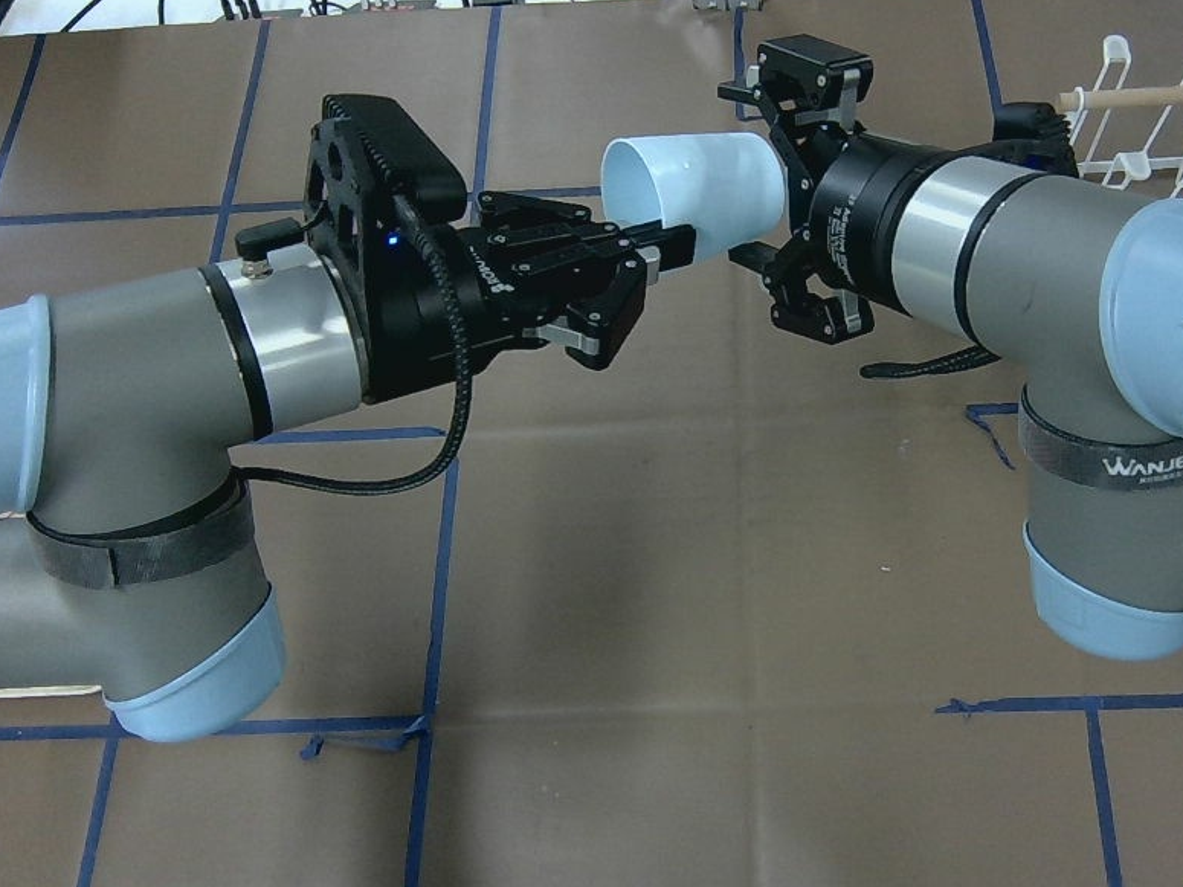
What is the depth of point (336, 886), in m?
0.752
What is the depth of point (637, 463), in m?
0.873
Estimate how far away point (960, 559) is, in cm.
82.4
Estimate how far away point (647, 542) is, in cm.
84.3
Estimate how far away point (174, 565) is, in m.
0.429
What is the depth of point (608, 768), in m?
0.773
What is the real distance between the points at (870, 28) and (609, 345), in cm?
68.7
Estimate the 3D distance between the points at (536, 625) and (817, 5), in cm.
67.0
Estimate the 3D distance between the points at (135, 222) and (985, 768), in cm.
89.6
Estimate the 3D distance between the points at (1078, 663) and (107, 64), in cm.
108.9
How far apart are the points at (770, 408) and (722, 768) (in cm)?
29.1
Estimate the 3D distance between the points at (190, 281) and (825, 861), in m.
0.553
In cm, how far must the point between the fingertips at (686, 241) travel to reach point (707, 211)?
2.0
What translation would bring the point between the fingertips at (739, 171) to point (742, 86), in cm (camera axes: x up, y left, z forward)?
3.5, -0.1, -4.0
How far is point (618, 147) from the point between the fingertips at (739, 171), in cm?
7.0
